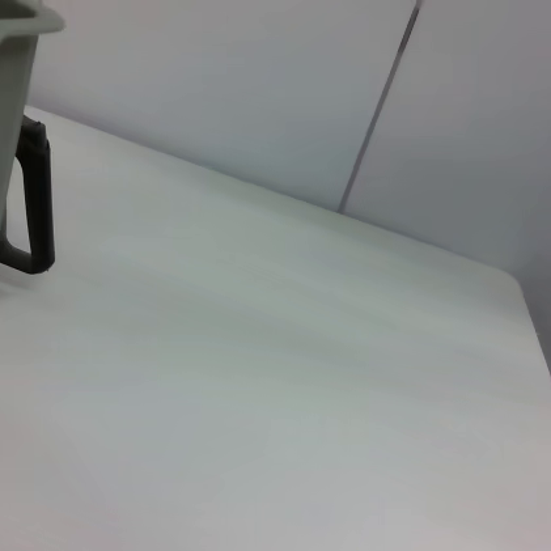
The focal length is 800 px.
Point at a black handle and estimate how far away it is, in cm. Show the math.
Pixel: (34, 147)
Edges: (22, 271), (45, 133)
Apparent size = sqrt((45 - 22)**2 + (271 - 133)**2) = 140 px
Actual size ~ 8.6 cm
Distance from the camera = focal length * actual size / apparent size = 800 * 8.6 / 140 = 49.1 cm
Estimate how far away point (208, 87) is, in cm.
85.6
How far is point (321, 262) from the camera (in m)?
0.720
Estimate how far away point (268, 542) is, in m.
0.366
